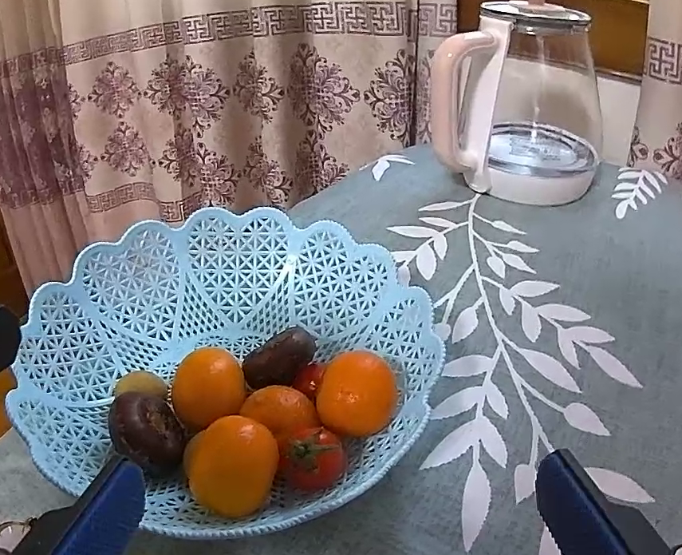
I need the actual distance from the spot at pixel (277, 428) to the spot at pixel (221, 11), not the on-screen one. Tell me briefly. Around 74.7 cm.
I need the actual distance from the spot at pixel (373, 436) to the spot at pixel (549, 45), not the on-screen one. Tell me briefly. Around 37.7 cm.
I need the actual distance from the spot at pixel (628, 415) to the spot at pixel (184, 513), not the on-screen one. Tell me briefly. Around 23.5 cm.
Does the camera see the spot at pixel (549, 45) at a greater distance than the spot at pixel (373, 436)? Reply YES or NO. YES
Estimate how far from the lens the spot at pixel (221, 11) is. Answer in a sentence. Its depth is about 72.1 cm.
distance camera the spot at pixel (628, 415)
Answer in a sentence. The depth is 23.4 cm.
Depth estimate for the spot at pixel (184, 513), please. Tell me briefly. Depth: 18.1 cm.
